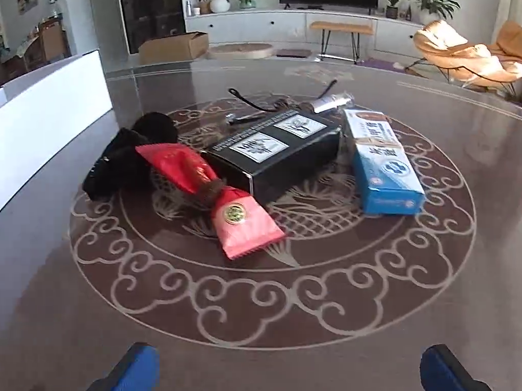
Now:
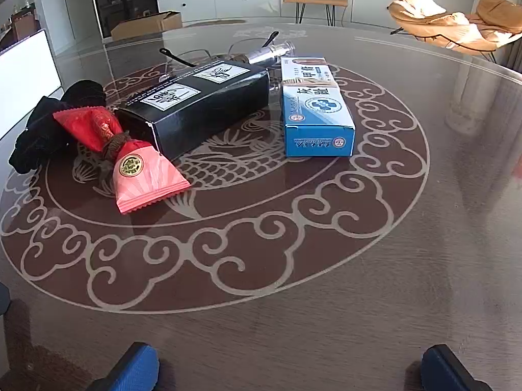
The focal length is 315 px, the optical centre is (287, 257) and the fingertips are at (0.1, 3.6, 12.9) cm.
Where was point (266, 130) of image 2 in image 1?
[342, 184]
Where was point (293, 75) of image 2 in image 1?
[362, 132]
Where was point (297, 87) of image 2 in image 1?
[368, 147]
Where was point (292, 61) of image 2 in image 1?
[356, 114]
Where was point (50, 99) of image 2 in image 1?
[130, 132]
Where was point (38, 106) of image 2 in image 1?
[118, 136]
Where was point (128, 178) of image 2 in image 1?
[233, 225]
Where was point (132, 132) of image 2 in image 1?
[229, 179]
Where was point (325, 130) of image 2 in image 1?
[400, 193]
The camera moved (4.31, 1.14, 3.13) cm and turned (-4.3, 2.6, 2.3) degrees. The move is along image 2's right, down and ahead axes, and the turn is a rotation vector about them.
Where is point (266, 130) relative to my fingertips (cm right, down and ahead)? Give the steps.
In image 1: (342, 184)
Lens distortion: small
Without the rotation = (342, 184) rotated by (4.3, -2.6, -2.3) degrees = (325, 157)
Shift in x = 325 - 266 = 59 px
Pixels from centre = 325 - 287 = 38 px
Depth = (focal length · move right - pixels from centre · move ahead) / shift = (315 · 4.31 - 38 · 3.13) / 59 = (1357.65 - 118.94) / 59 = 1238.71 / 59 = 21.0 cm
Right of the camera ≈ -1.5 cm
Down from the camera ≈ -9.0 cm
From the fingertips = (right, down, depth) - fingertips = (-1.5, -9.0, 21.0) - (0.1, 3.6, 12.9) = (-1.6, -12.6, 8.1) cm
Between the fingers? no
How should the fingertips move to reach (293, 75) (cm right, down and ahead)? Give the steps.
In image 1: (362, 132)
Lens distortion: too large to triangulate
Estimated depth ≈ 21.3 cm
Right of the camera ≈ 0.5 cm
Down from the camera ≈ -14.0 cm
From the fingertips = (right, down, depth) - fingertips = (0.5, -14.0, 21.3) - (0.1, 3.6, 12.9) = (0.4, -17.6, 8.4) cm
Between the fingers? no
